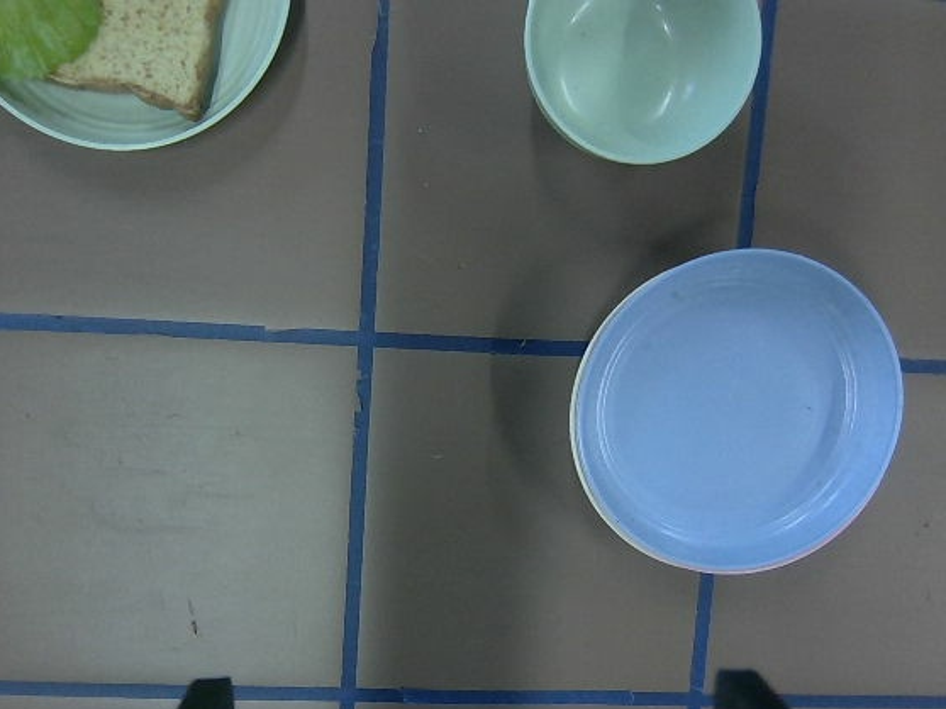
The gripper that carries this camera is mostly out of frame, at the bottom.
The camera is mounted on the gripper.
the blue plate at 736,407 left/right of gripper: right
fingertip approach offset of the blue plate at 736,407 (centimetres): 36.4
